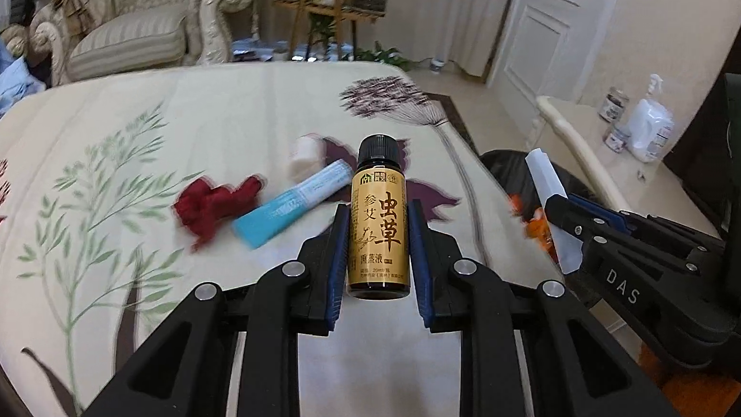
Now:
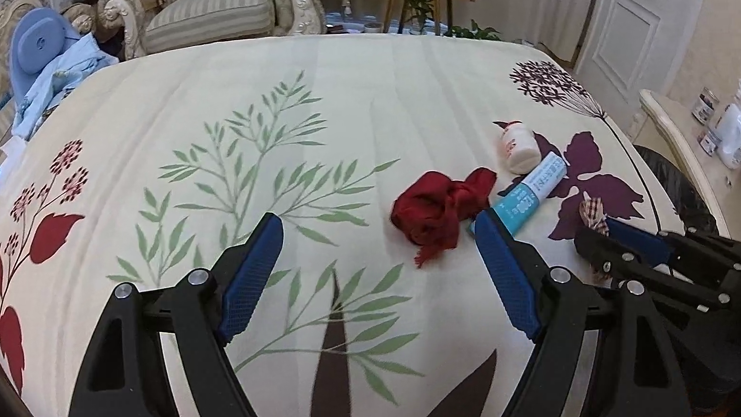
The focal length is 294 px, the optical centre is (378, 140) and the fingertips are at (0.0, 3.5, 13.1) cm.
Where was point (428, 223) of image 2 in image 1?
[188, 218]
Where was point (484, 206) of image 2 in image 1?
[249, 207]
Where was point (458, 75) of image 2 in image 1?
[287, 96]
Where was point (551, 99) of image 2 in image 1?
[376, 111]
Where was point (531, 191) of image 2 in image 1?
[302, 194]
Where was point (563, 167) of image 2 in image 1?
[347, 173]
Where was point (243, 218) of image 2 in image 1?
[95, 214]
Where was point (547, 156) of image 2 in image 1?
[331, 164]
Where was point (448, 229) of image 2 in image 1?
[204, 224]
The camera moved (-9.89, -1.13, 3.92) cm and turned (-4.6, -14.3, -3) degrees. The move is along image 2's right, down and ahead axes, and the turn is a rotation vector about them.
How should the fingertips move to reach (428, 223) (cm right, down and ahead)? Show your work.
In image 1: (188, 218)
Lens distortion: too large to triangulate
Depth by eye ≈ 13.1 cm
Right of the camera ≈ 2.3 cm
Down from the camera ≈ 3.9 cm
From the fingertips = (right, down, depth) − fingertips = (2.3, 3.9, 13.1) − (0.0, 3.5, 13.1) = (2.3, 0.4, 0.0) cm
Between the fingers? maybe
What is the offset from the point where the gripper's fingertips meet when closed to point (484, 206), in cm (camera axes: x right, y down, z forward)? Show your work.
In image 1: (249, 207)
Lens distortion: too large to triangulate
Depth by eye ≈ 15.2 cm
Right of the camera ≈ 5.9 cm
Down from the camera ≈ 3.7 cm
From the fingertips = (right, down, depth) − fingertips = (5.9, 3.7, 15.2) − (0.0, 3.5, 13.1) = (5.9, 0.2, 2.1) cm
Between the fingers? no
